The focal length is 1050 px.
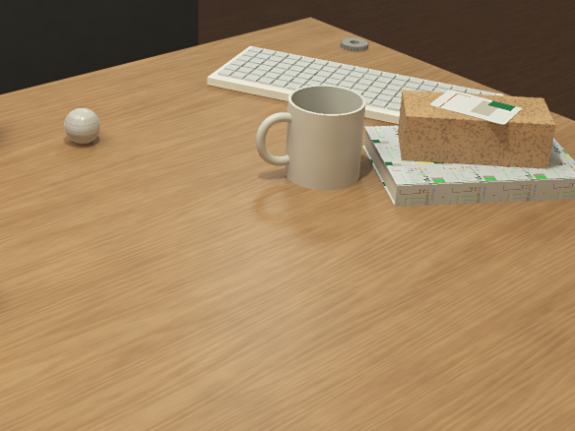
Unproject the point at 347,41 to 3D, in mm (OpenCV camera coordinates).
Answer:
(85, -249, 1499)

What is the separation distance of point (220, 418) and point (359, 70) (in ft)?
2.30

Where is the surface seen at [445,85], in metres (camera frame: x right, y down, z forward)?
(0.203, -0.168, 1.345)

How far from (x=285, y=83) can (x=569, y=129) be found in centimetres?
35.8

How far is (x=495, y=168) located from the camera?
111.7 cm

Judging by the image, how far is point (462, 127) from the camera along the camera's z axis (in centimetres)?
110.2

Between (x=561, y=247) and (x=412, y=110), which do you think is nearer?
(x=561, y=247)

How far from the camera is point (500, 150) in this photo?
3.653ft

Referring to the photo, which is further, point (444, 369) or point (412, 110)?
point (412, 110)

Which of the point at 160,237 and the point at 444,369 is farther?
the point at 160,237

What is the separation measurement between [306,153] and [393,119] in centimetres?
20.9

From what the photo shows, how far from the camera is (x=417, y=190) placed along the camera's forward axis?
1081mm

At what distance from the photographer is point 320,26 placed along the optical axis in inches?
62.05

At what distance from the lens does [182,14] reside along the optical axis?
1816 millimetres

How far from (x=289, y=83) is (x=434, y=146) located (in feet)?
0.91

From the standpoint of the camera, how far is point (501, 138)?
1107mm

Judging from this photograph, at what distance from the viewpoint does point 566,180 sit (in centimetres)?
110.6
